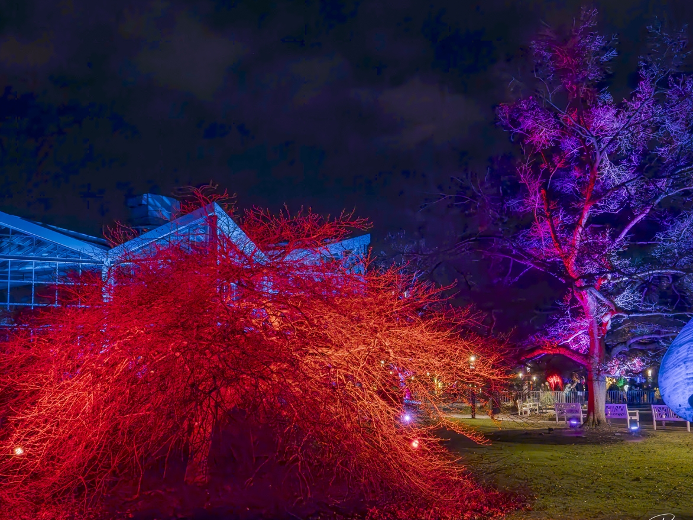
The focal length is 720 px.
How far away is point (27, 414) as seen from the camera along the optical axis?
876 cm

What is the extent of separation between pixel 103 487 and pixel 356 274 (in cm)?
399

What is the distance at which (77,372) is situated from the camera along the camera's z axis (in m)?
8.68

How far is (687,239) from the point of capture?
2066 centimetres

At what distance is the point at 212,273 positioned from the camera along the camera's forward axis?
8723mm

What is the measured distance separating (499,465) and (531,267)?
989 centimetres

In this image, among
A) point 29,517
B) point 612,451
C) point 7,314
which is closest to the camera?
point 29,517

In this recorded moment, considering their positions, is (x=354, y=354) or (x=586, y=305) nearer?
(x=354, y=354)

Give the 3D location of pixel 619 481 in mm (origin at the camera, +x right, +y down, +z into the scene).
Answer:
(4406, 3564, 11504)

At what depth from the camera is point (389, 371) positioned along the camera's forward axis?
31.0 feet

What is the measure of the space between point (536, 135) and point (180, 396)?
1541 centimetres

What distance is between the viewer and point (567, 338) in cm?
2127

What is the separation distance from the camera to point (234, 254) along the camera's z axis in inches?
355

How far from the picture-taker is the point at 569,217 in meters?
21.5

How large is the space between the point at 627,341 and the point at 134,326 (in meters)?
16.9

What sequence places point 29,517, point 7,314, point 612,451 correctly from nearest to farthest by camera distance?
point 29,517 < point 612,451 < point 7,314

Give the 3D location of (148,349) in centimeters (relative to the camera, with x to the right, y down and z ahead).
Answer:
(-232, 105, 842)

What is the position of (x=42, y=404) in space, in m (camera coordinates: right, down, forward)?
(-3.67, 1.75, 8.68)

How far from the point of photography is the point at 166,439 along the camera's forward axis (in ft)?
30.1

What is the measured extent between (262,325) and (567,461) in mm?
8361

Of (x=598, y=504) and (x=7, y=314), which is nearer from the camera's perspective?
(x=598, y=504)

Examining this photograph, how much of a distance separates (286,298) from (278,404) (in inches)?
51.3

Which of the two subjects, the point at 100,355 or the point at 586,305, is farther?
the point at 586,305
